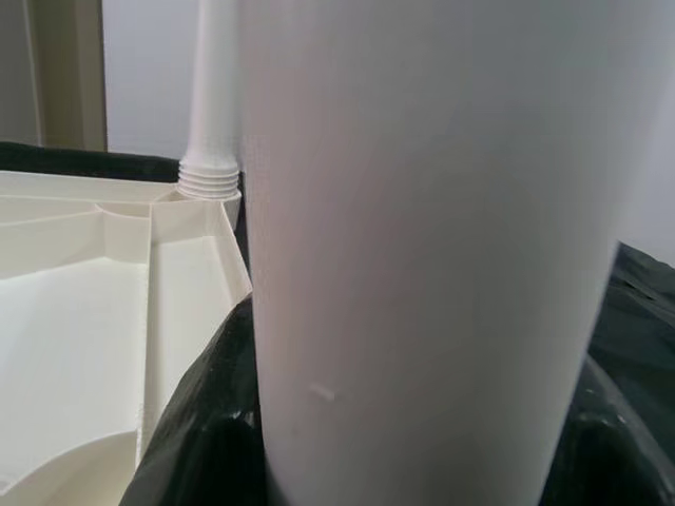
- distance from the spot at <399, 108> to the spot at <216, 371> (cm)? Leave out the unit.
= 4.4
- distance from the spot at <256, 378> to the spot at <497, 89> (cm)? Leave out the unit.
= 4.8
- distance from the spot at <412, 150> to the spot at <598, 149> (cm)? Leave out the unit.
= 2.2
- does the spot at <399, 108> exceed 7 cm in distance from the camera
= Nope
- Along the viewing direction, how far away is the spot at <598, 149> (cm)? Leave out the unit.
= 4.9
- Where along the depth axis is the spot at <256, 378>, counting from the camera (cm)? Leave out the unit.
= 6.1
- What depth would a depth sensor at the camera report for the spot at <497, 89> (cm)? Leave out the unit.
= 4.5
